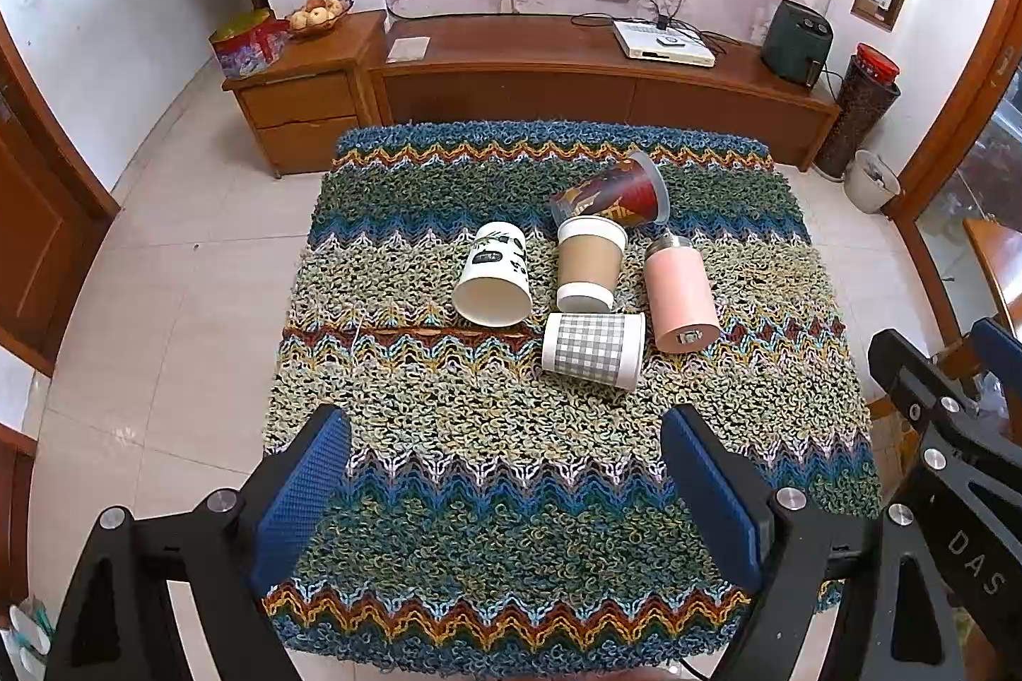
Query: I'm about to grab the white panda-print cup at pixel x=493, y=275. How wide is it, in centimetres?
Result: 6.1
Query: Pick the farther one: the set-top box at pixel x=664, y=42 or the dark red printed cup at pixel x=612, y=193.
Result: set-top box
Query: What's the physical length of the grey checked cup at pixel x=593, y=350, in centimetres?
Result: 8.5
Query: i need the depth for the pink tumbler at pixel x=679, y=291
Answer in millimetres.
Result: 379
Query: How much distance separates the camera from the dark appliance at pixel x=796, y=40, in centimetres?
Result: 111.4
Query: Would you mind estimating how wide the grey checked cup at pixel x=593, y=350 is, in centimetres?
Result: 6.0
